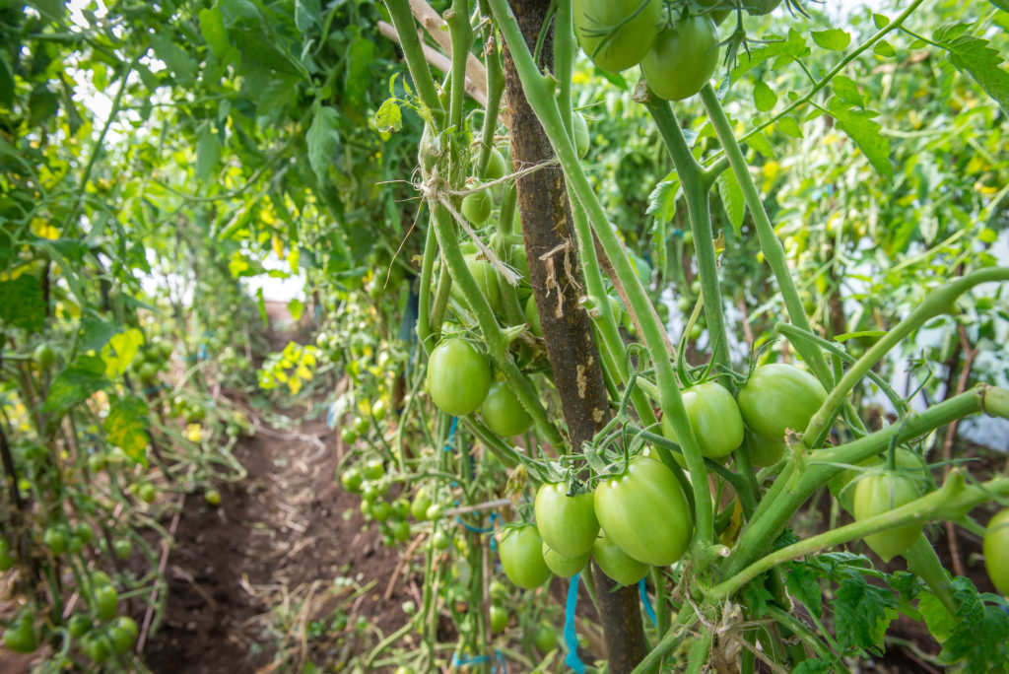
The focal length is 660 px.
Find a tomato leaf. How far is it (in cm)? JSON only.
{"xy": [863, 133], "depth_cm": 48.1}
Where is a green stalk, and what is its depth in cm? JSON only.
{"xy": [764, 235], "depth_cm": 43.2}
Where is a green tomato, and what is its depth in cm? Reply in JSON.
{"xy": [644, 512], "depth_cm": 38.4}
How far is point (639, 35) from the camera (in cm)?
33.7
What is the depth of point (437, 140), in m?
0.415
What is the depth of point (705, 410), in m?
0.391
